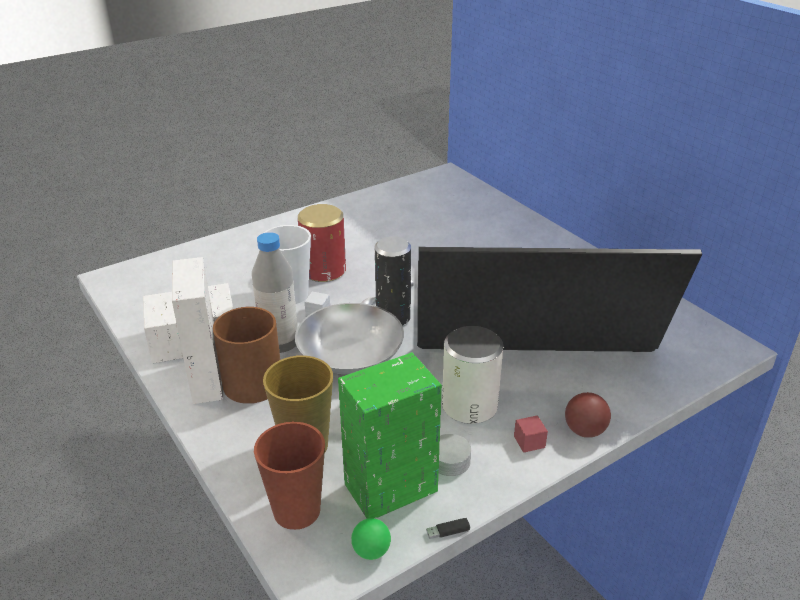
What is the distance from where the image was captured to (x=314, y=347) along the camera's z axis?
44.68 inches

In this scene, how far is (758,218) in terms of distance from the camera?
3.584 feet

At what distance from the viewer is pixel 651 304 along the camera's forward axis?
104.8 centimetres

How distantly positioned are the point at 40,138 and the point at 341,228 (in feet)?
10.13

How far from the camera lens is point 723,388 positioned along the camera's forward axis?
3.568 ft

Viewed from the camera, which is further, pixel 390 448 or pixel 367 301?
pixel 367 301

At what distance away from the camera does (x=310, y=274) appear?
128.7 cm

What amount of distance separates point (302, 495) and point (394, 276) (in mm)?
390

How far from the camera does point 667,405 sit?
3.438 ft

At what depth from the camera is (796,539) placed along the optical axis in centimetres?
184.9

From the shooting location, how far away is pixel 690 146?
1.15 meters

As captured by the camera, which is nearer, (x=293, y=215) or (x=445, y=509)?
(x=445, y=509)

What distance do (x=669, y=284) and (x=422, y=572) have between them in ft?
1.57

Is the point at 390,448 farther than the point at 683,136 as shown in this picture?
No

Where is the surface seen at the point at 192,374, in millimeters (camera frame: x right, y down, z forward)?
(-271, 97, 1023)

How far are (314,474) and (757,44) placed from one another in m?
0.78

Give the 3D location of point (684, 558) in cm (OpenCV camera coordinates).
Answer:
(52.8, 48.0, 145.6)
